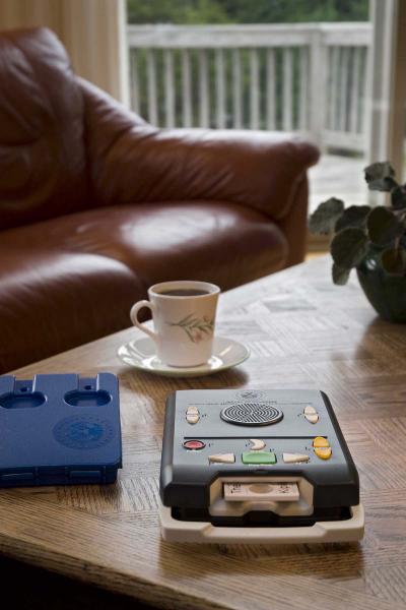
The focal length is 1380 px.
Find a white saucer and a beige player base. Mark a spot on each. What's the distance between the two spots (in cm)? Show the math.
White saucer: at (154, 365), depth ≈ 151.5 cm
Beige player base: at (263, 533), depth ≈ 117.2 cm
Gap across the image ≈ 16.5 cm
Depth gap = 151.5 - 117.2 = 34.3 cm
Total distance = √(gap across the image² + depth gap²) = √(16.5² + 34.3²) = 38.1 cm
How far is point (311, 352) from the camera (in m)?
1.575
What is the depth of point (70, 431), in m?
1.291
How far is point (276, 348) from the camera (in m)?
1.589
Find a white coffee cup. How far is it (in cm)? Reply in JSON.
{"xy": [181, 320], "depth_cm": 150.3}
